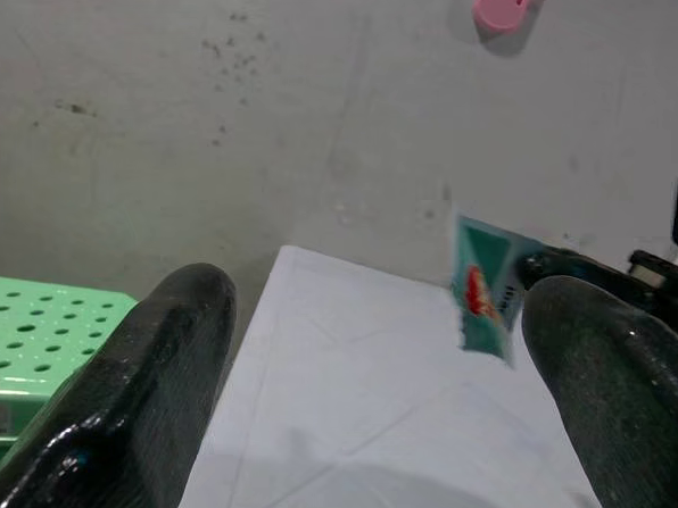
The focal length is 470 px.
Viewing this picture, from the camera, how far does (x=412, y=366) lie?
0.50 meters

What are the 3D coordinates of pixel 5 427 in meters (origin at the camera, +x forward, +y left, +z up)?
(0.485, 0.349, -0.182)

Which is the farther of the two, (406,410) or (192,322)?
(406,410)

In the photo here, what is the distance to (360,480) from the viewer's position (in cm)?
31.4

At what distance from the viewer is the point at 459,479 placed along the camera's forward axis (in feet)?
1.14

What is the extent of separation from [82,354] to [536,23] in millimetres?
796

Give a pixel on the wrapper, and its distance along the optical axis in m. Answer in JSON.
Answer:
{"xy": [486, 285], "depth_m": 0.234}

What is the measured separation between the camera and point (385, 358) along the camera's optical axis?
498 mm

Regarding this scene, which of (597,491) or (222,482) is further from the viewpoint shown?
(222,482)

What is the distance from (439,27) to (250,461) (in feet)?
2.18

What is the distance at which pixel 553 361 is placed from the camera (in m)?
0.09

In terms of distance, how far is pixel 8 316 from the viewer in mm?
583

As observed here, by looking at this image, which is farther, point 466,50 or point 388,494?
point 466,50

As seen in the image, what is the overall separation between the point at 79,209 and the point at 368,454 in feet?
2.28

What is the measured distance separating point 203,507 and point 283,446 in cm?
7.6

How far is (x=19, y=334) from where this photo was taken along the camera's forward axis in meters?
0.56

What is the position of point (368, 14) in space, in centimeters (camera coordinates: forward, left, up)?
(69.7, -4.4, 36.4)

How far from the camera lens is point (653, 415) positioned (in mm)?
64
